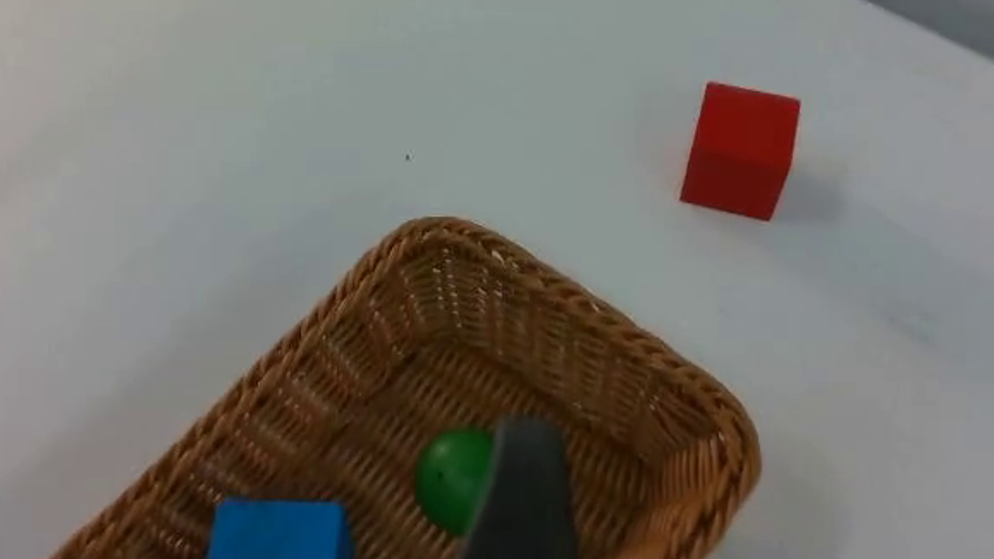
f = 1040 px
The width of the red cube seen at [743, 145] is 4.8 cm.
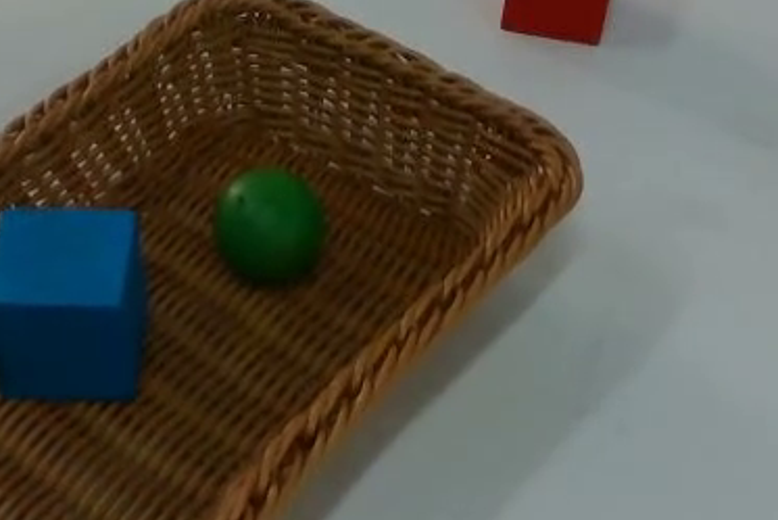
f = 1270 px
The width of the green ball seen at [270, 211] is 4.3 cm.
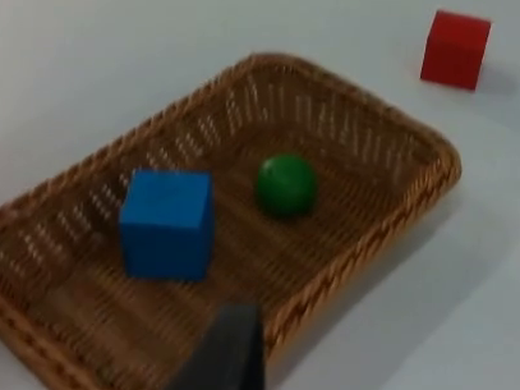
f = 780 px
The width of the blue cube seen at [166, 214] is 5.9 cm.
